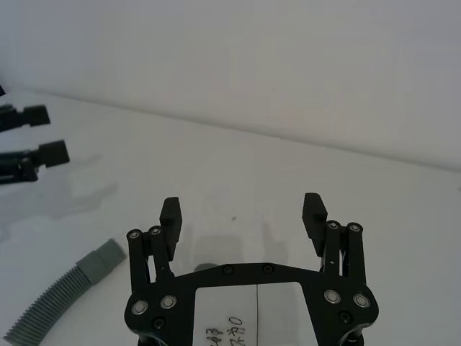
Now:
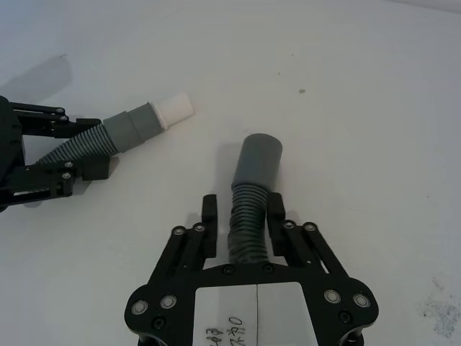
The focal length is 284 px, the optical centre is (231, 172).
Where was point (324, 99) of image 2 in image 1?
[246, 231]
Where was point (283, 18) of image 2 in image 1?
[216, 167]
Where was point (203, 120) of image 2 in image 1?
hidden
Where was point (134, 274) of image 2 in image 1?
out of view
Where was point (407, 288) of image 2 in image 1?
out of view
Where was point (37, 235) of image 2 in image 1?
out of view
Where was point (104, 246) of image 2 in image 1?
out of view
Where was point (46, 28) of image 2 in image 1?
hidden
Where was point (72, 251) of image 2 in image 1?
out of view
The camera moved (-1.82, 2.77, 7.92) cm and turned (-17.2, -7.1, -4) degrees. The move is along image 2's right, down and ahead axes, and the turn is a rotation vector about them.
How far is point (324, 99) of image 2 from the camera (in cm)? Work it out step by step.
In image 1: (246, 231)
Lens distortion: small
With the camera's turn undone = (246, 231) rotated by (17.2, 7.1, 4) degrees = (280, 147)
Shift in y = 147 - 99 = 48 px
Pixels from centre = 147 - 172 = -25 px
Depth = (focal length * move down - pixels from centre * move ahead) / shift = (284 * 2.77 - (-25) * 7.92) / 48 = (786.68 - (-198)) / 48 = 984.68 / 48 = 20.5 cm
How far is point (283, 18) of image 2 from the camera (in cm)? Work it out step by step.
In image 1: (216, 167)
Lens distortion: small
With the camera's turn undone = (216, 167) rotated by (17.2, 7.1, 4) degrees = (255, 79)
Shift in y = 79 - 18 = 61 px
Pixels from centre = 79 - 172 = -93 px
Depth = (focal length * move down - pixels from centre * move ahead) / shift = (284 * 2.77 - (-93) * 7.92) / 61 = (786.68 - (-736.56)) / 61 = 1523.24 / 61 = 25.0 cm
